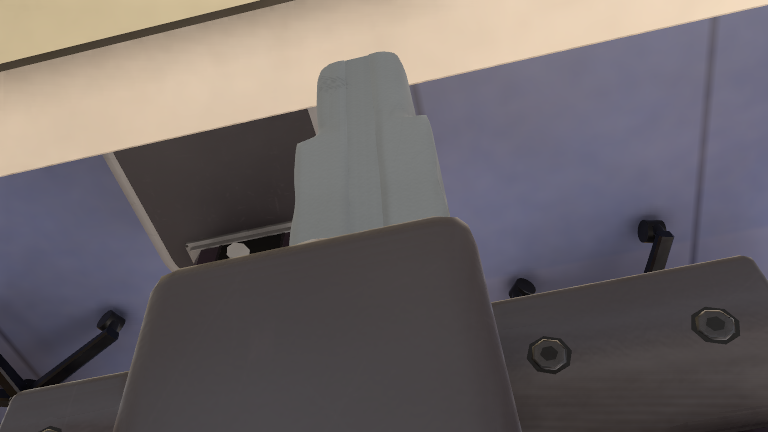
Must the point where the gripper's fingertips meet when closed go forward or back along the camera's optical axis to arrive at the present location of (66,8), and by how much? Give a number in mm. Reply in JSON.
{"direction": "forward", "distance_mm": 219}

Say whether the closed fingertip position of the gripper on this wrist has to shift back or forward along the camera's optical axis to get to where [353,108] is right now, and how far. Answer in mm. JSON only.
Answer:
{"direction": "back", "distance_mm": 25}

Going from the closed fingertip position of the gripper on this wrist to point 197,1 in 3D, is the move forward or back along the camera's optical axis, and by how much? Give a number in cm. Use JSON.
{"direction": "forward", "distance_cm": 22.5}

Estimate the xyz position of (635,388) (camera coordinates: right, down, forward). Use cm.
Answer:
(2.6, 1.8, 6.3)

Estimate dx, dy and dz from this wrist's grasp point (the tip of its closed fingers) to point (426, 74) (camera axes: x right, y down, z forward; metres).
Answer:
(0.035, -0.077, 0.305)

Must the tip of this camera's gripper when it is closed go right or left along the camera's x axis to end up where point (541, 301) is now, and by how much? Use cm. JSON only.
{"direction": "right", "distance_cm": 2.2}

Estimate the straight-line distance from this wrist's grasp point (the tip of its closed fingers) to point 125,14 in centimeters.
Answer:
29.2

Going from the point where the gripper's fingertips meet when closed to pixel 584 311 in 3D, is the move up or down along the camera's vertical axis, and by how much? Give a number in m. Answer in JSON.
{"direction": "down", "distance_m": 0.039}

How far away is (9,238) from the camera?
1.460 m

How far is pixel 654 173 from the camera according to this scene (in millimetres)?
1414

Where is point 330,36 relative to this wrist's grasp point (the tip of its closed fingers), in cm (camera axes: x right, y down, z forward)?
(-3.5, -10.0, 28.6)

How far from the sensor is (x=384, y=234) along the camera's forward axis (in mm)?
56

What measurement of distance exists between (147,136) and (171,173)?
632mm

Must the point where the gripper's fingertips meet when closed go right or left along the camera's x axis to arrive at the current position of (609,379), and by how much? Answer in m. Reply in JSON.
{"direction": "right", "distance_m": 0.027}

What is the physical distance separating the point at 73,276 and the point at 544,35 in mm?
1429

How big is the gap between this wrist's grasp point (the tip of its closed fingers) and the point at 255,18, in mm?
310

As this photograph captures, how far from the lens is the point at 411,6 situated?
0.432 metres

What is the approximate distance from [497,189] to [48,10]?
1.150m

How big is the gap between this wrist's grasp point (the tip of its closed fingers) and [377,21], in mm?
302

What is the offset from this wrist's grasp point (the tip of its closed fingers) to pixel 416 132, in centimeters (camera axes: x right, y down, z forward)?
(1.0, 1.2, -3.7)
